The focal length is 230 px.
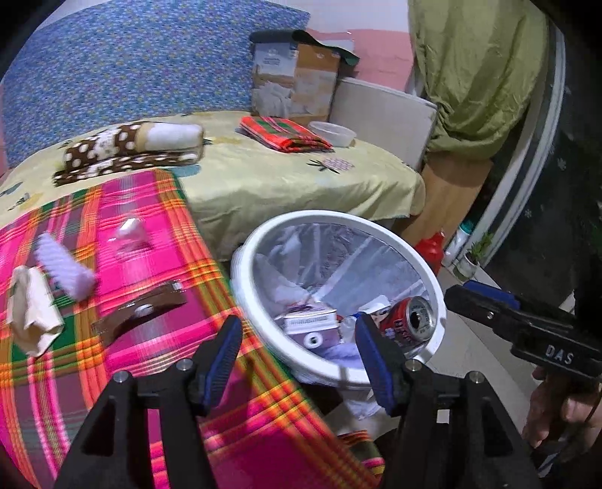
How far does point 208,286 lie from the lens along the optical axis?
0.198 m

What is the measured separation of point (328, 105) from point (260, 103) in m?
0.380

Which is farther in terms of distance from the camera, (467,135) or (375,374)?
(467,135)

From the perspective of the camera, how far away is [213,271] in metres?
0.212

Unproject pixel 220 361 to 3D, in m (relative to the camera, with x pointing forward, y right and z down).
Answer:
(0.082, -0.031, 0.040)

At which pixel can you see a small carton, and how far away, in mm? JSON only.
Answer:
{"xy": [310, 324], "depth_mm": 208}

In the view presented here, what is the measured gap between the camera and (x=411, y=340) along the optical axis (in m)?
0.194

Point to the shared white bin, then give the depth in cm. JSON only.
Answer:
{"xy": [433, 286], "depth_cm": 25.2}

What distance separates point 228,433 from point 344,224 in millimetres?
293

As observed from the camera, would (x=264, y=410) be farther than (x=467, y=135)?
No

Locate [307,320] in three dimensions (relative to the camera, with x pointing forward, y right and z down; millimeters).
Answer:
(208, 9, 56)

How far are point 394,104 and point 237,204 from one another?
90.9 centimetres

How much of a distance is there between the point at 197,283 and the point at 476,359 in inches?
44.63

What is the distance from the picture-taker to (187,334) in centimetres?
15.9

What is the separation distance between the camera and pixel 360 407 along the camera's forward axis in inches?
7.81

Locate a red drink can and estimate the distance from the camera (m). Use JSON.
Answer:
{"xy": [408, 320], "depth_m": 0.197}

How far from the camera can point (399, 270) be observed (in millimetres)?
308

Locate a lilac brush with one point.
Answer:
[66, 269]

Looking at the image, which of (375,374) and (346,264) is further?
(346,264)

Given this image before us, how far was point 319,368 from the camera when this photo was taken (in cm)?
15.7

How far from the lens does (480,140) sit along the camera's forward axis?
0.600 m

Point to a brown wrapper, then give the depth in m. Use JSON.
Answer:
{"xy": [139, 310], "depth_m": 0.147}
